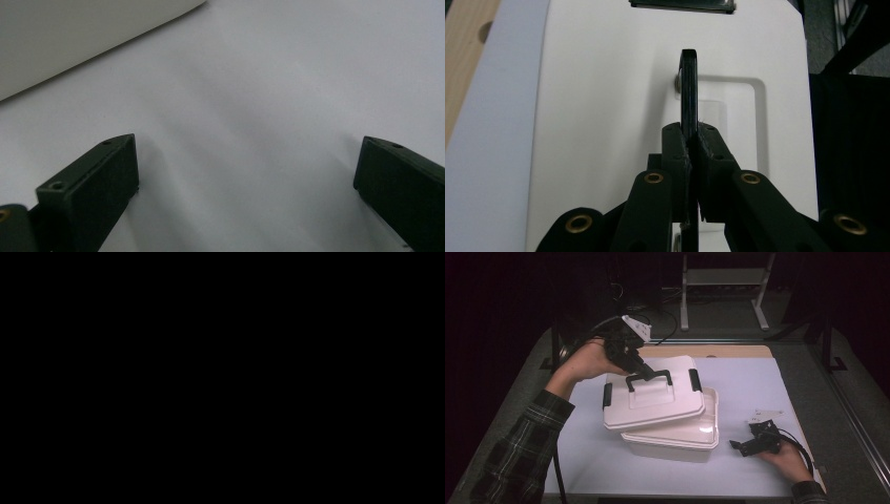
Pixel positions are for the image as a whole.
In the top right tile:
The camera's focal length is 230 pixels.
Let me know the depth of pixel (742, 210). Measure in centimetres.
Roughly 6.4 cm.
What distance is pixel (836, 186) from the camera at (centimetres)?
Looks like 38.7 cm.
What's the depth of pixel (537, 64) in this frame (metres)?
Looks like 0.363 m.
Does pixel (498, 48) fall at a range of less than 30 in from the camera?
yes
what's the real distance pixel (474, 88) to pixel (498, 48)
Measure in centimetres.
Just about 7.3 cm.
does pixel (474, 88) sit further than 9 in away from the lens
yes
